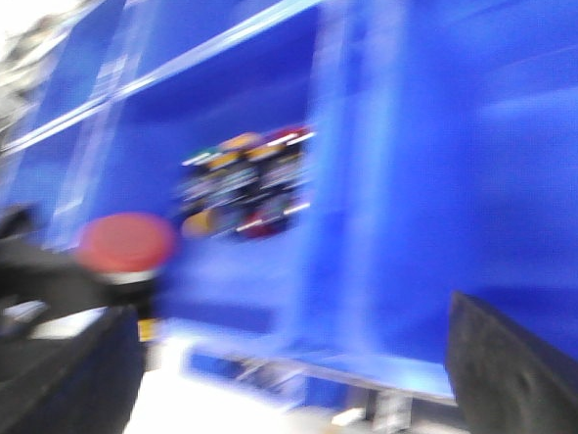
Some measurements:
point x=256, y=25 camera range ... 500 mm
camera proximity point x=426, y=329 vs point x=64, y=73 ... point x=426, y=329
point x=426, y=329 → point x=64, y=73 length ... 1027 mm
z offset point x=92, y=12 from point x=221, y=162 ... 311 mm
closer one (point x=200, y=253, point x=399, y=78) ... point x=399, y=78
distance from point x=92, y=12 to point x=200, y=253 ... 631 mm
